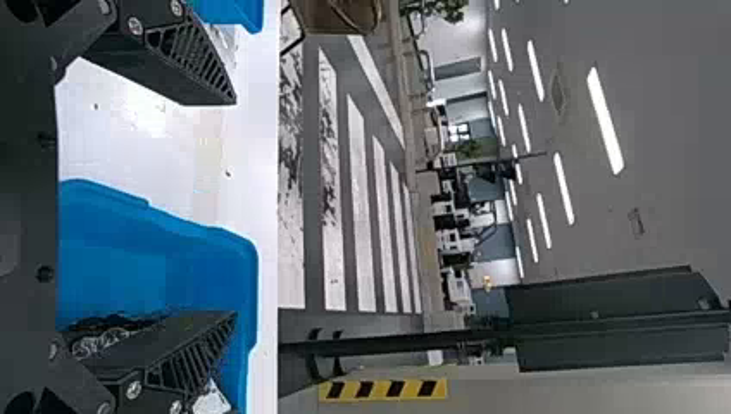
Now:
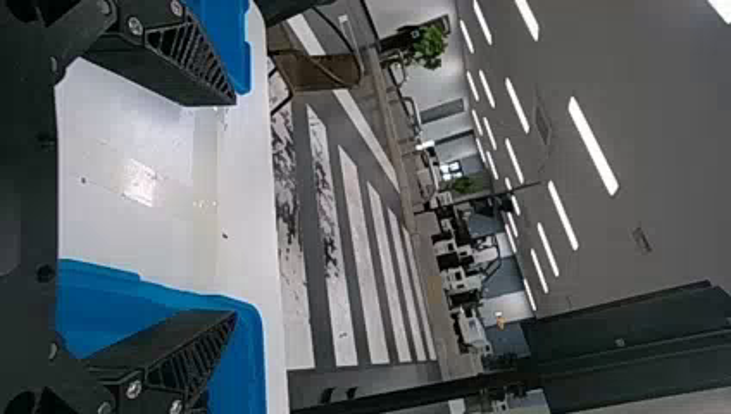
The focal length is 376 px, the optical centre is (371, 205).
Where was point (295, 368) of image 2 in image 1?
[286, 306]
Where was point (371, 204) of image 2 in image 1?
[374, 157]
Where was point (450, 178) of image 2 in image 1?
[457, 140]
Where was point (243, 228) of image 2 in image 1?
[246, 168]
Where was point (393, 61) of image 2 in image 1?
[414, 9]
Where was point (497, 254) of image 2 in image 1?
[493, 220]
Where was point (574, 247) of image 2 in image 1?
[570, 221]
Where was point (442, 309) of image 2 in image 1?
[433, 267]
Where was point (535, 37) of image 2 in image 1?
[564, 0]
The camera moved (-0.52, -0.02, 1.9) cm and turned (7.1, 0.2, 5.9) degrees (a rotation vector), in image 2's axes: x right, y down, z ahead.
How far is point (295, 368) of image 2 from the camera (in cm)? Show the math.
In image 1: (286, 306)
Lens distortion: small
Without the rotation = (286, 306) rotated by (-7.1, -0.2, -5.9) degrees = (295, 367)
Parallax in y = 367 - 368 = -1 px, too small to triangulate
Depth ≈ 200.8 cm
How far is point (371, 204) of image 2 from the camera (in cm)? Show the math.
In image 1: (374, 157)
Lens distortion: small
Without the rotation = (374, 157) rotated by (-7.1, -0.2, -5.9) degrees = (370, 204)
Parallax in x = 370 - 371 = -1 px, too small to triangulate
Depth ≈ 482.6 cm
